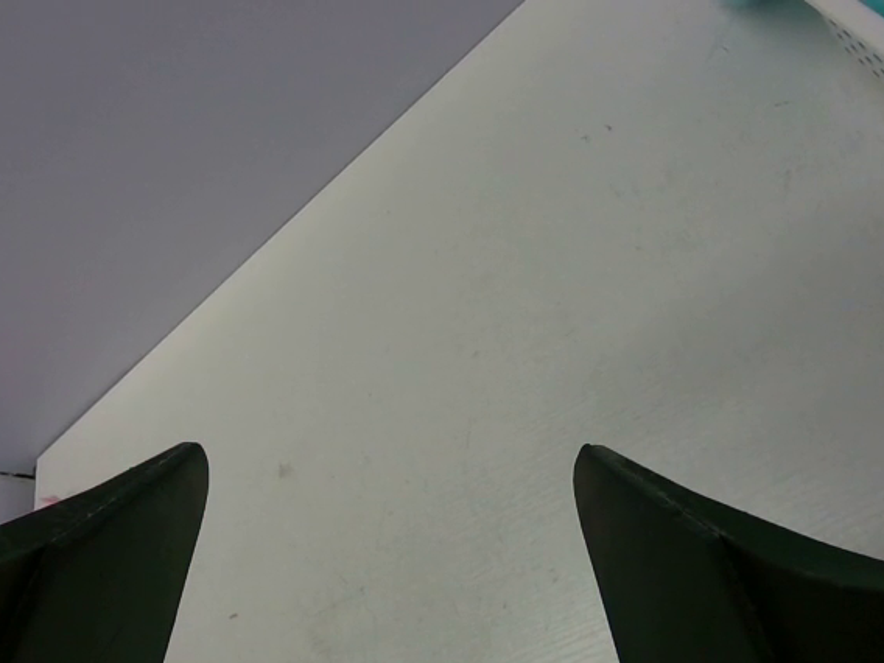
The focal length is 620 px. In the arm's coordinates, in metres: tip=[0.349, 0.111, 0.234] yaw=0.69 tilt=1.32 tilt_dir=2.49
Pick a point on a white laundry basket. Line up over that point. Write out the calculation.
White laundry basket: at (862, 31)
Spot straight below the gripper: (682, 533)
Offset right in the image ≈ 0.124 m
Offset up in the image ≈ 0.184 m
Image right, in the arm's axes = (cos(yaw), sin(yaw)) = (cos(0.69), sin(0.69)) = (0.771, 0.637)
Image up, in the arm's axes = (-sin(yaw), cos(yaw)) = (-0.637, 0.771)
Move = offset right × image right + offset up × image up = 0.124 × (0.771, 0.637) + 0.184 × (-0.637, 0.771) = (-0.022, 0.221) m
Target = tip + move = (0.349, 0.111) + (-0.022, 0.221) = (0.327, 0.332) m
Distance to move = √((-0.022)² + 0.221²) = 0.222 m
Lined up to begin with (within 0.02 m)? 0.222 ≥ 0.02, so no
